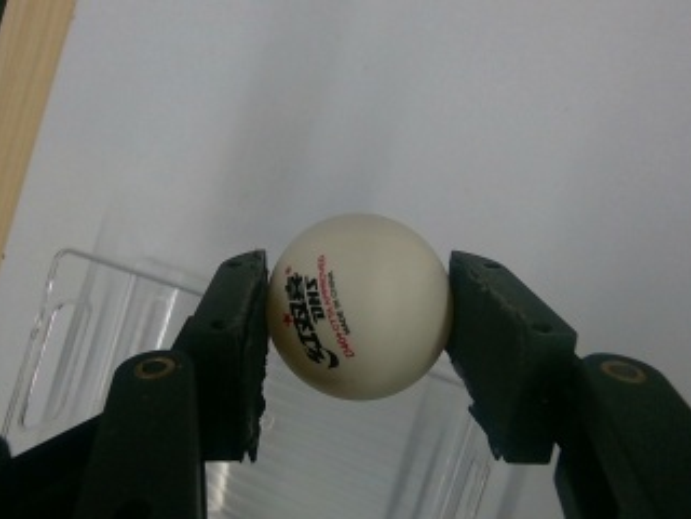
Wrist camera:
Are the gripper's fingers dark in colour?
Yes, they are dark.

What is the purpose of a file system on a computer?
A file system organises how data is stored, named and retrieved on a storage device.

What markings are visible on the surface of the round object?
Black and red printed lettering

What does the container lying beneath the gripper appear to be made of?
The container appears to be made of clear, transparent plastic.

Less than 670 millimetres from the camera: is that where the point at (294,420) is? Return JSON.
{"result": true}

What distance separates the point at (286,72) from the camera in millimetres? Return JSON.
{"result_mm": 329}

